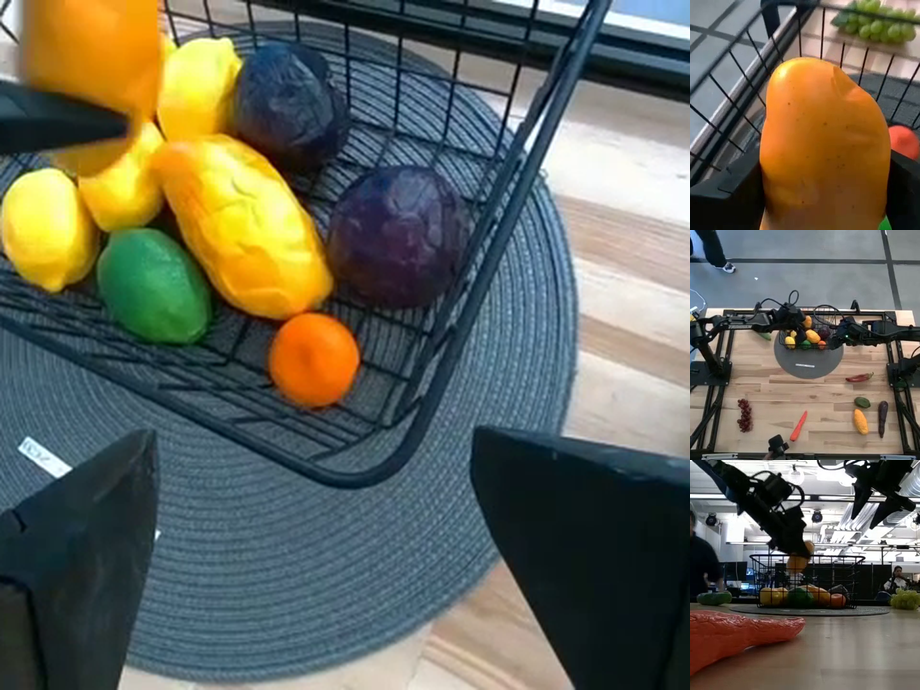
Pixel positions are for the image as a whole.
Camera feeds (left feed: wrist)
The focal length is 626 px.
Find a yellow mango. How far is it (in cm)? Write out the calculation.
Location: (240, 227)
Endpoints: (187, 140), (304, 313)
Apparent span = √((304 - 187)² + (313 - 140)²) = 209 px
Physical span ≈ 10.5 cm
Depth = focal length × physical span / apparent span = 626 × 10.5 / 209 = 31.4 cm
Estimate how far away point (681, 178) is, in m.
0.308
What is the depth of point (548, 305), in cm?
30.7
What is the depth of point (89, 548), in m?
0.072
